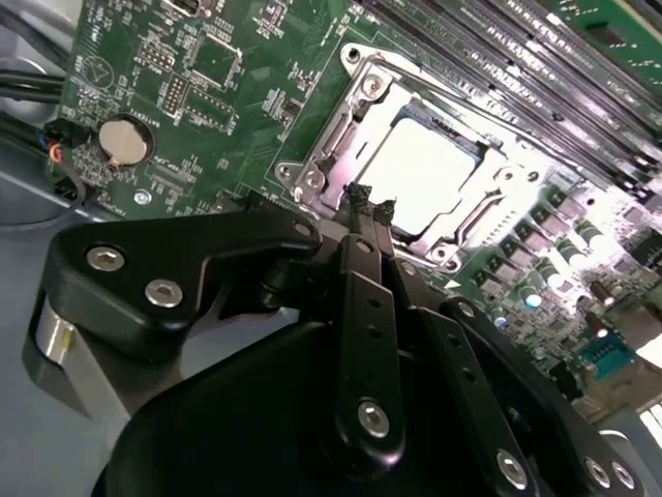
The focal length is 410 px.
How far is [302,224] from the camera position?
0.378 ft

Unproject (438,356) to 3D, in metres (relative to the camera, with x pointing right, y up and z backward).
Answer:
(0.023, -0.023, -0.085)

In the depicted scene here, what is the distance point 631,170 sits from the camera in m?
0.171

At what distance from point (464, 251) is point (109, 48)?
178mm

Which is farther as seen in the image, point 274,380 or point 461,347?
point 461,347

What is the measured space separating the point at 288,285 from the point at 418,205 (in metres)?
0.094

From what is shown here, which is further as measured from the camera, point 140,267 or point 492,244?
point 492,244

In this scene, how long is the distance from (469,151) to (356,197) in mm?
53

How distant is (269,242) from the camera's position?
0.101 meters

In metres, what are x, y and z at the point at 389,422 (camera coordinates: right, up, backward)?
(0.009, -0.027, -0.063)

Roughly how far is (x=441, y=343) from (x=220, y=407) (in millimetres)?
49

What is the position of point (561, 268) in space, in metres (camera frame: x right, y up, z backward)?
(0.115, -0.011, -0.202)

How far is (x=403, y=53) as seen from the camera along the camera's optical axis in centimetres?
15.5

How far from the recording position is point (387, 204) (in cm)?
15.6

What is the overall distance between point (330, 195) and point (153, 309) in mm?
121

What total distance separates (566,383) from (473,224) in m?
0.118

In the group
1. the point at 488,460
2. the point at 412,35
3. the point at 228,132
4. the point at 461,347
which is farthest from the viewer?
the point at 228,132

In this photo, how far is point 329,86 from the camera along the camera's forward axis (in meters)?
0.164

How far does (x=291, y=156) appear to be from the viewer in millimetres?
180

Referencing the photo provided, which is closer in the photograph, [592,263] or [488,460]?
[488,460]

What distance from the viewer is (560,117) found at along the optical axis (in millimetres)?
165

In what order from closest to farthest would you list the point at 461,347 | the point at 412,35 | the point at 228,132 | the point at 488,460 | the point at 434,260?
the point at 488,460
the point at 461,347
the point at 412,35
the point at 228,132
the point at 434,260

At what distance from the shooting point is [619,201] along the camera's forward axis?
18.5 centimetres
